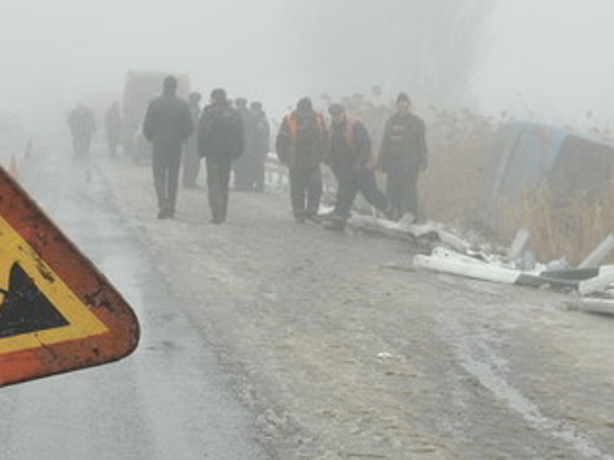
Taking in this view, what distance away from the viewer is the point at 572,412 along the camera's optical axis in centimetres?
775

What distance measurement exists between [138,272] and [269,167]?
18.5 m

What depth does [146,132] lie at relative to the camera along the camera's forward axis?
2032 centimetres

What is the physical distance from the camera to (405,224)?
740 inches

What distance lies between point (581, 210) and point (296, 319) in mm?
6219

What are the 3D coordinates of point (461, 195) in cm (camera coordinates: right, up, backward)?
(221, 50, -2244)

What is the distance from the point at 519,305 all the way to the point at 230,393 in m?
5.06

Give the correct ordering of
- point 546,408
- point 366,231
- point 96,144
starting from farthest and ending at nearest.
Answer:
point 96,144 → point 366,231 → point 546,408

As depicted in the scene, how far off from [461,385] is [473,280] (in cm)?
572

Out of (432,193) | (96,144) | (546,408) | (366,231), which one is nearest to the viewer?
(546,408)

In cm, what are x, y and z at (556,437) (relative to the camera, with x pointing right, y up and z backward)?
(114, -95, -709)

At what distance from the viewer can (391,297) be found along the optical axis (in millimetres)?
12446

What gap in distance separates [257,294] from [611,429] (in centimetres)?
529

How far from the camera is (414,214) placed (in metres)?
21.0

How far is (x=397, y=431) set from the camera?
6.97m

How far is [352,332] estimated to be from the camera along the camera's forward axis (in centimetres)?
1025

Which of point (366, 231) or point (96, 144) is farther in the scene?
point (96, 144)

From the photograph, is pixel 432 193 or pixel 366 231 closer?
pixel 366 231

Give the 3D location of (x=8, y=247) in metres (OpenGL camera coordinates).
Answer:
(-0.54, -0.03, -2.78)

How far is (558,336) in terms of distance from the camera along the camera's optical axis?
34.9 feet

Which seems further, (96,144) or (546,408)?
(96,144)

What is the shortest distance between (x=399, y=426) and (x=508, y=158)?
13338mm

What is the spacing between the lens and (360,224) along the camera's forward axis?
19.0 m
